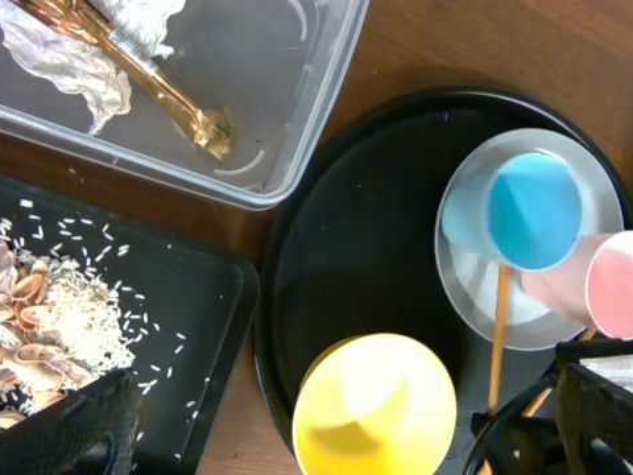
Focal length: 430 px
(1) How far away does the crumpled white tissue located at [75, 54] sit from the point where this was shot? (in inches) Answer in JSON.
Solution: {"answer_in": 11.3}
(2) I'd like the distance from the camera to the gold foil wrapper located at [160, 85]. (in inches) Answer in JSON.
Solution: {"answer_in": 10.6}
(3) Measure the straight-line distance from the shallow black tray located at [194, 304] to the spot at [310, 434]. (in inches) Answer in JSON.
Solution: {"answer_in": 5.1}
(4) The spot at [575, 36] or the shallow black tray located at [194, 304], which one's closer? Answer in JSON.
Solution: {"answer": "shallow black tray located at [194, 304]"}
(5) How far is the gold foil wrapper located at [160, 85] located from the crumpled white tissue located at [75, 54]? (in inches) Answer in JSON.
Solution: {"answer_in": 2.6}
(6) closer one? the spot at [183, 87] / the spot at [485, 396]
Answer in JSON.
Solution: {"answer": "spot at [183, 87]"}
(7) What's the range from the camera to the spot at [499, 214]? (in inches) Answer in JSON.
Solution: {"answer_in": 11.0}
